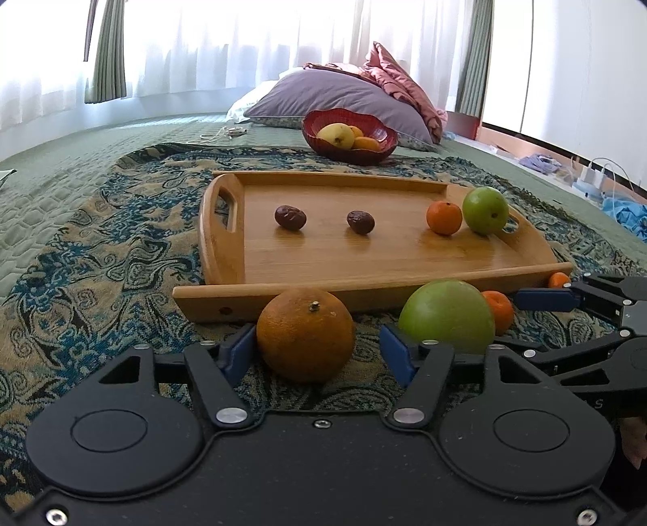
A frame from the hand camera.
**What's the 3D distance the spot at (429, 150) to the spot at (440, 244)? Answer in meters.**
0.753 m

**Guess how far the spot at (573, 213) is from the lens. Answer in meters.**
0.566 m

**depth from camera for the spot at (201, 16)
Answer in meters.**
1.157 m

